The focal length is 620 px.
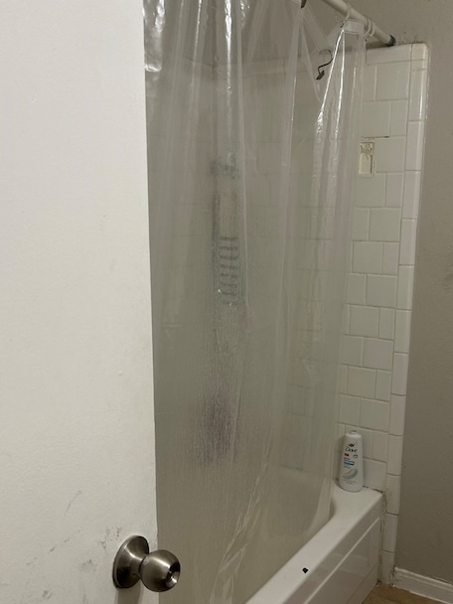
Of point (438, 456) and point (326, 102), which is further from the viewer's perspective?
point (438, 456)

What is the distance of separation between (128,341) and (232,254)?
0.72 m

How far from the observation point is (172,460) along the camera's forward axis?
1.31 meters

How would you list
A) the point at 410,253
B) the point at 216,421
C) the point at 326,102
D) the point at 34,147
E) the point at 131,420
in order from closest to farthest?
the point at 34,147, the point at 131,420, the point at 216,421, the point at 326,102, the point at 410,253

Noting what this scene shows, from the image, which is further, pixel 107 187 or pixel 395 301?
pixel 395 301

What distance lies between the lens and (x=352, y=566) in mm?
1906

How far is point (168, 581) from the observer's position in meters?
0.67

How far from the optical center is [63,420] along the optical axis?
0.59 meters

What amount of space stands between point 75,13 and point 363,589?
1986 mm

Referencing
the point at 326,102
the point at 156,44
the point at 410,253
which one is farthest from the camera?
the point at 410,253

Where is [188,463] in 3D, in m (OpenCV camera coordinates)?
(-0.08, 0.35, 1.34)

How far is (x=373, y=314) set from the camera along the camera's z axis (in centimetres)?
205

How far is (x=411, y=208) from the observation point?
1953mm

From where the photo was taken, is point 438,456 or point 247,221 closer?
point 247,221

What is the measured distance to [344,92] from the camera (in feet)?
5.54

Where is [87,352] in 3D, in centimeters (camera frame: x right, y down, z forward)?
(-13, 5, 62)

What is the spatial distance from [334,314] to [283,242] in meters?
0.38

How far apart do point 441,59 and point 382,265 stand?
2.08 ft

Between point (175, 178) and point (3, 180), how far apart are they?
71 cm

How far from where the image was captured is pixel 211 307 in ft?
4.38

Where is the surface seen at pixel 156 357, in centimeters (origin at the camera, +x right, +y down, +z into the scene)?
(-14, 11, 126)

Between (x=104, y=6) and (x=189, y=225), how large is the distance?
66 centimetres

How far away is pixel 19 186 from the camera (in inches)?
21.0
